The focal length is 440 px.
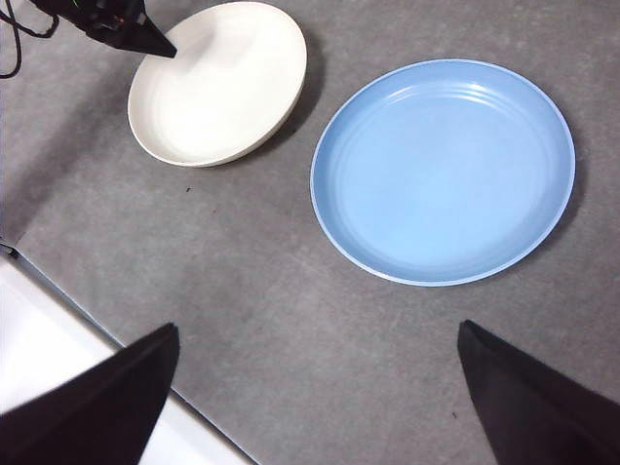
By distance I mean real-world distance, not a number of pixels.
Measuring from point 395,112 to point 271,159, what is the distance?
0.124 metres

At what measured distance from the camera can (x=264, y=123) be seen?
1.420ft

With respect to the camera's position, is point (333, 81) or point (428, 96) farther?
point (333, 81)

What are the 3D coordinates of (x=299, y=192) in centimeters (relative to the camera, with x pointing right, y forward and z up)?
(-0.9, 40.3, 3.7)

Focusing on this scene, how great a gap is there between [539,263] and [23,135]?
0.596 metres

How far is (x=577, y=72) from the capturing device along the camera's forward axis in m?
0.358

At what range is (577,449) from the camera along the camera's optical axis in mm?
74

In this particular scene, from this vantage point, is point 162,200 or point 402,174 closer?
point 402,174

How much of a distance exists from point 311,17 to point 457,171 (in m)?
0.249

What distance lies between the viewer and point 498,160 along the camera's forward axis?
1.152ft

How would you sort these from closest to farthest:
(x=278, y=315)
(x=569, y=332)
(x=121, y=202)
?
(x=569, y=332) < (x=278, y=315) < (x=121, y=202)

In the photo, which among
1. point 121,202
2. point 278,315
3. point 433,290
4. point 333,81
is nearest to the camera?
point 433,290

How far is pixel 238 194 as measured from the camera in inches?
16.68

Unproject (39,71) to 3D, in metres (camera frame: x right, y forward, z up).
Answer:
(-0.364, 0.599, 0.217)

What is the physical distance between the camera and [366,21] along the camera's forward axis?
44.9 centimetres

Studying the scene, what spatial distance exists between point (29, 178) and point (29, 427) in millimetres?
542

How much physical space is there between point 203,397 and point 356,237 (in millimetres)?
180

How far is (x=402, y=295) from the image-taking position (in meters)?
0.340

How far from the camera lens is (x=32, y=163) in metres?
0.536

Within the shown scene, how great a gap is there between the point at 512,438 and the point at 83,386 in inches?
3.52

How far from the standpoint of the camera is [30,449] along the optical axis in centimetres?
6.9

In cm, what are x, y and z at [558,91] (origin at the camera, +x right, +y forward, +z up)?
(20.4, 35.8, 11.6)
